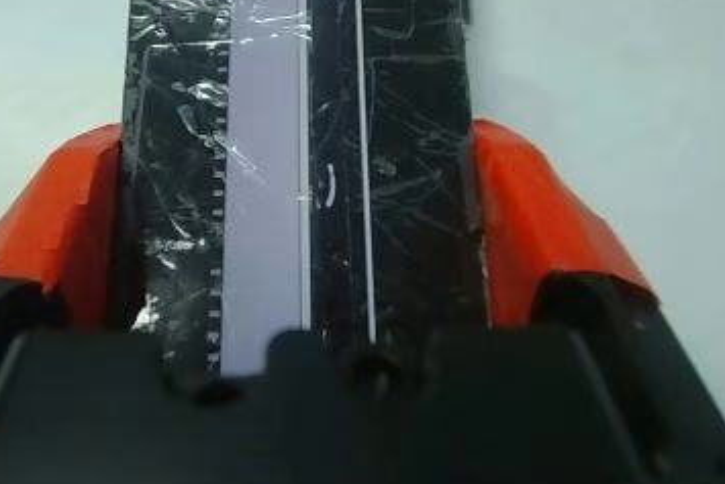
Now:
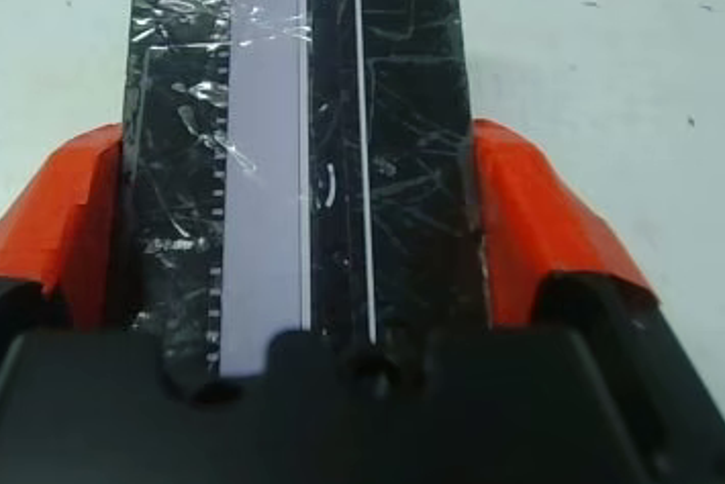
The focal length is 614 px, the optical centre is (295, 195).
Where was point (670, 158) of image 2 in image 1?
[654, 10]
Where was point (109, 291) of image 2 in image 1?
on the gripper
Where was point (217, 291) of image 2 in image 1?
moved
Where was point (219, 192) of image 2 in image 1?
moved
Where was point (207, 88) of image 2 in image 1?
moved
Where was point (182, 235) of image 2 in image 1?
moved
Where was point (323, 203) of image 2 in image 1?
moved
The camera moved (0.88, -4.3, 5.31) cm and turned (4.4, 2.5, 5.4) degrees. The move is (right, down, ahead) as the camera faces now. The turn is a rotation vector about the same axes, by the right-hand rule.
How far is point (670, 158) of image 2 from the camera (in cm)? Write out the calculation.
Same point in image 1: (654, 10)
Lens distortion: small
Corrected for the turn = (654, 10) rotated by (-4.4, -2.5, -5.4) degrees = (596, 34)
Parallax in y = 34 − 158 = -124 px
Pixels from centre = 34 − 195 = -161 px
Depth = (focal length × move down − pixels from centre × move ahead) ÷ parallax = (614 × (-4.3) − (-161) × 5.31) ÷ (-124) = (-2640.2 − (-854.91)) ÷ (-124) = -1785.29 ÷ (-124) = 14.4 cm
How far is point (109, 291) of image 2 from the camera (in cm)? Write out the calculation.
Same point in image 1: it moves with the camera, so can't triangulate
Depth ≈ 9.8 cm
